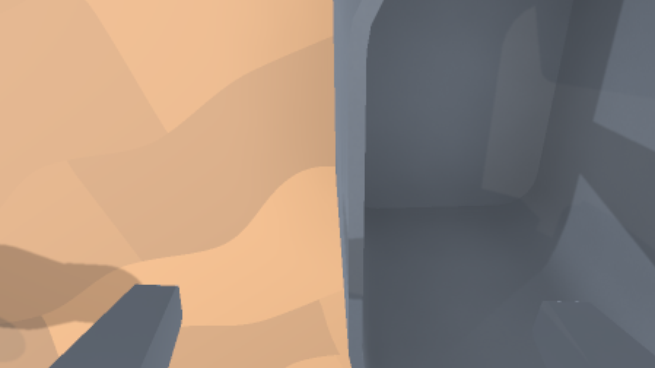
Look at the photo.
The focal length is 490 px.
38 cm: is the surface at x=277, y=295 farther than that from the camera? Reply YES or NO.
NO

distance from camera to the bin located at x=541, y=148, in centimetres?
18.3 cm.

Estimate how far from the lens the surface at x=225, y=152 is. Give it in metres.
The depth is 0.184 m.

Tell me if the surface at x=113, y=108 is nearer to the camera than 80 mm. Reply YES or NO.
NO

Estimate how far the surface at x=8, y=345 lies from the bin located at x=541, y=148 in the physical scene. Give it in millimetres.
Roughly 255 mm in a straight line.

